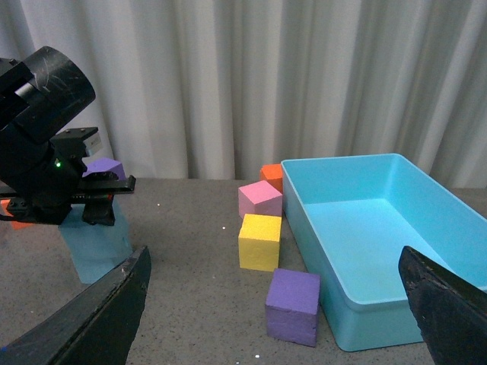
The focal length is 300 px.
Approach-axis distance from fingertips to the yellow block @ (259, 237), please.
Approximately 10.2 inches.

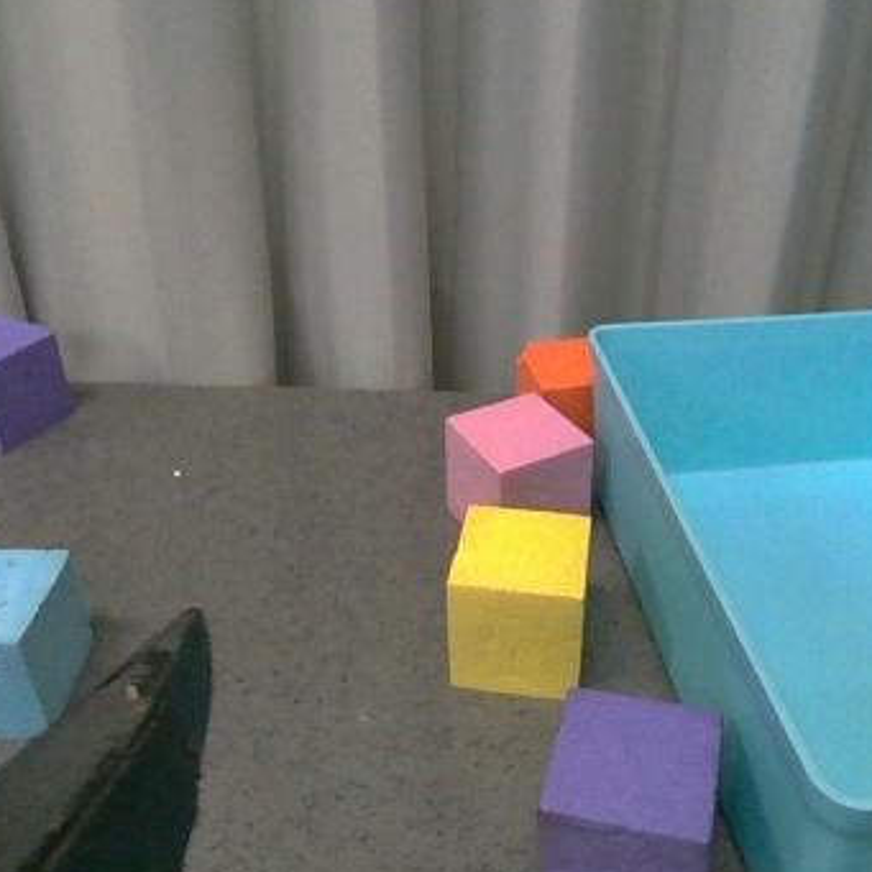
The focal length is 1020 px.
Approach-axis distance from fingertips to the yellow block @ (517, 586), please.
Approximately 10.1 inches.

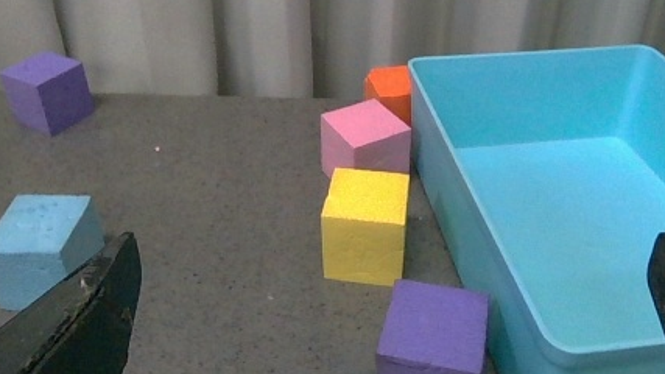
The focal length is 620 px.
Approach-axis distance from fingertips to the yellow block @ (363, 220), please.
Approximately 10.1 inches.

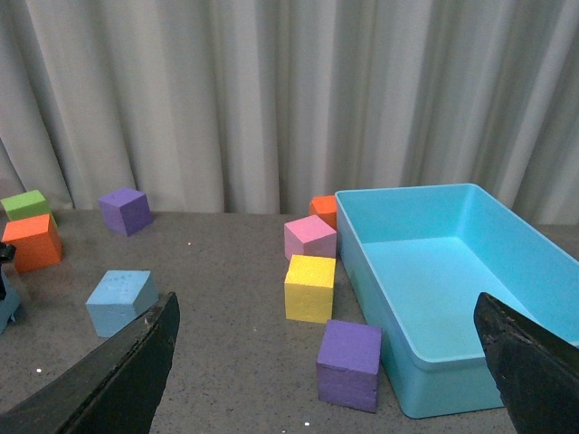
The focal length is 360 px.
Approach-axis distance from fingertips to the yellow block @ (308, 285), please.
Approximately 10.1 inches.

